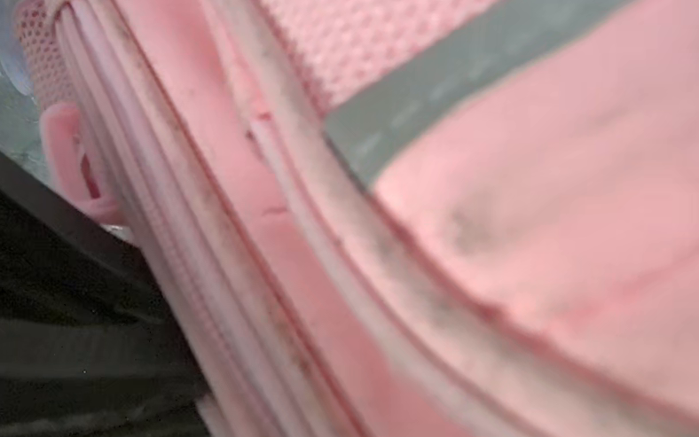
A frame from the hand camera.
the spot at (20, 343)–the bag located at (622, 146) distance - 3.0 in
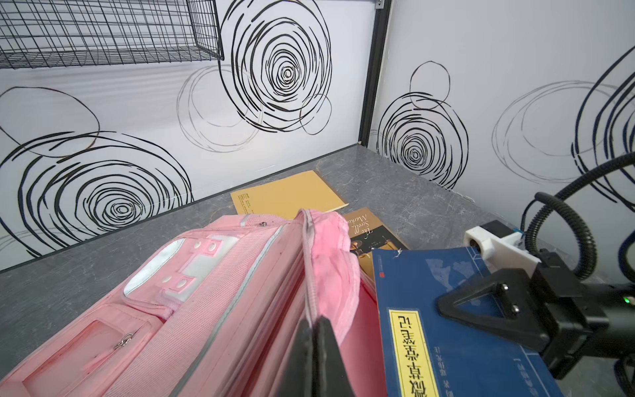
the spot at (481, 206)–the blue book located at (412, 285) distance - 19.6 in
